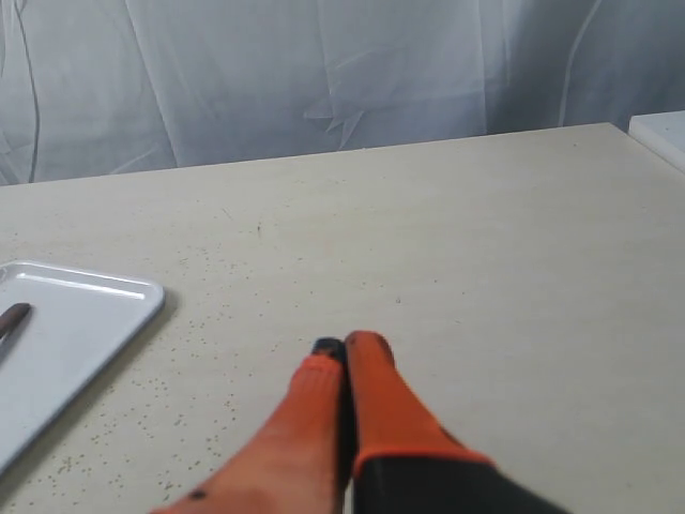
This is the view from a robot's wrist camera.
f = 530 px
is the surface at 663,285 nearer to camera compared to the surface at 393,202
Write 1 for yes and 0 for no.
1
Estimate depth: the surface at 19,285. Use m. Digits only.
0.449
If you measured from the camera, how much farther would the surface at 508,157 be than the surface at 467,295? Use m. Digits only.
0.191
Is it the case that the surface at 90,139 is closer to the camera than the surface at 515,343? Write 1 for yes and 0 for no.
0
